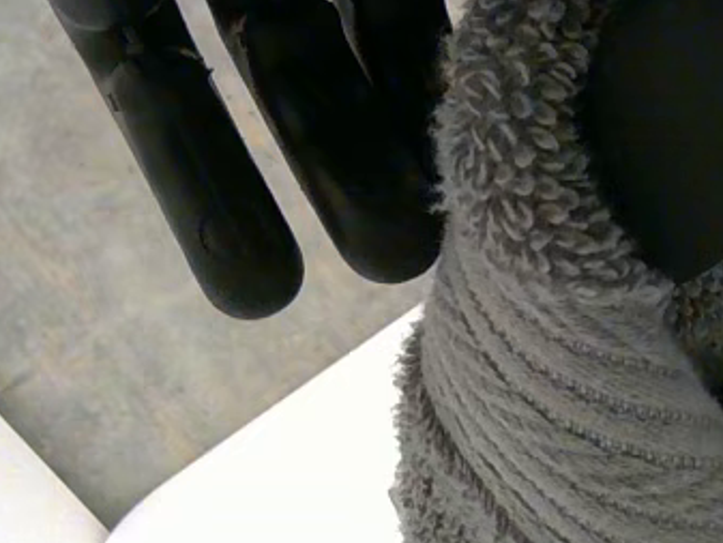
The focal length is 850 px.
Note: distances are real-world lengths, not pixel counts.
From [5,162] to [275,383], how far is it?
26.5 centimetres

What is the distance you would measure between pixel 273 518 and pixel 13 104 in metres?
0.369

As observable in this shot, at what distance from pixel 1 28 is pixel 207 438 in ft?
1.145

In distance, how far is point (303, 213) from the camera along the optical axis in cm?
69.4

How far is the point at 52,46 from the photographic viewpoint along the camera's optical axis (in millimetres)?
665

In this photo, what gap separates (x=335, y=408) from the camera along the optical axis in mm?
630

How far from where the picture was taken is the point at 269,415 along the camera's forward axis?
0.705 metres

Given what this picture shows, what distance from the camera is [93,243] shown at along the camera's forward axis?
0.693 m

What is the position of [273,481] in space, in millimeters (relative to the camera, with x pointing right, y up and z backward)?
(-58, -144, -586)

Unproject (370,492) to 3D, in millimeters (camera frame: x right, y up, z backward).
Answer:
(6, -128, -487)

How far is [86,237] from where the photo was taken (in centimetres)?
69.3

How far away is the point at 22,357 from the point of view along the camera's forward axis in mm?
708

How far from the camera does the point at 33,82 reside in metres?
0.669

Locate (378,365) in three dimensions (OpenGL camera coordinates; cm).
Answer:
(1.4, -7.2, -64.9)

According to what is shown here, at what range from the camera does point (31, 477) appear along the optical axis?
0.683 metres
